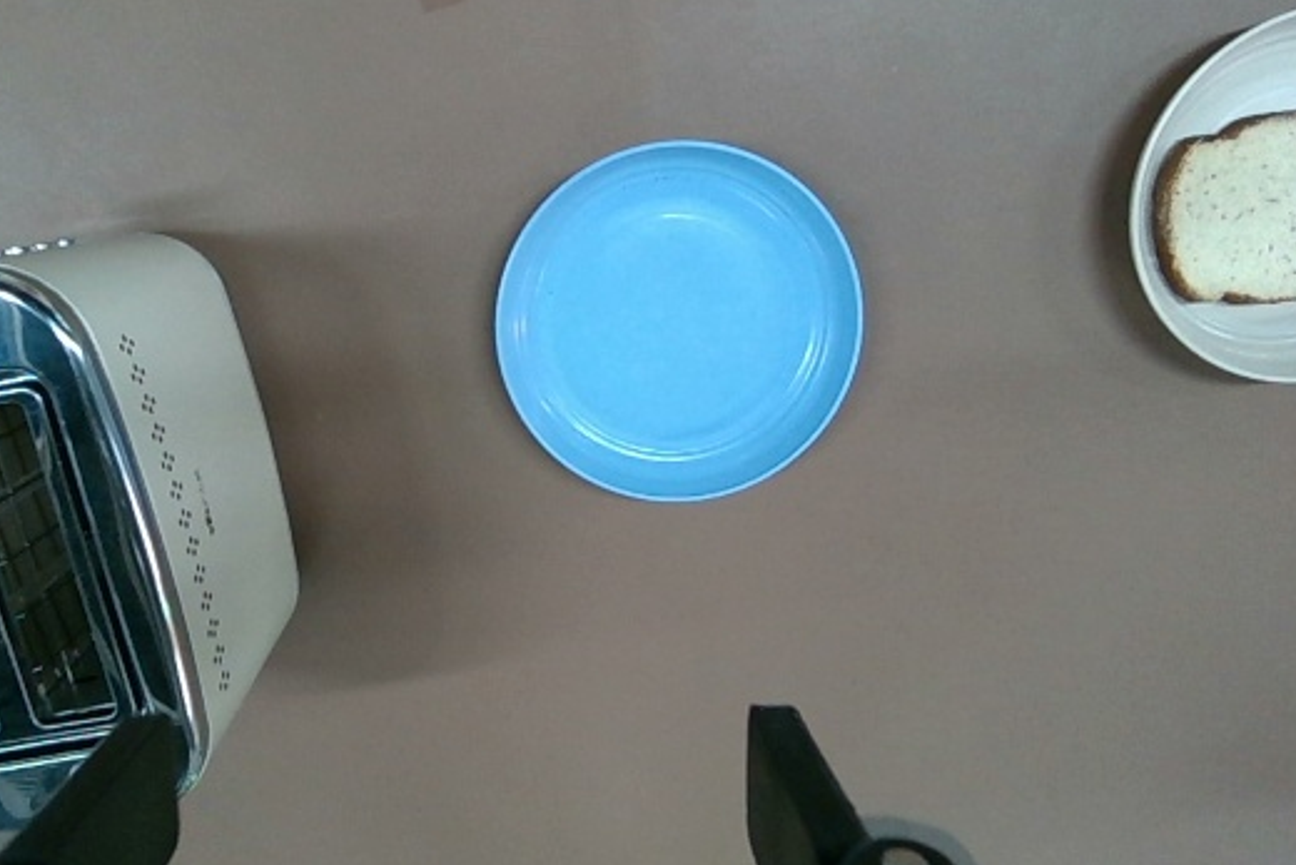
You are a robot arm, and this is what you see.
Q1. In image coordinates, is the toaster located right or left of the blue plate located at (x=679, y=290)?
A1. left

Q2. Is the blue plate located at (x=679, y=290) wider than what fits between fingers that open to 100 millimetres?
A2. yes

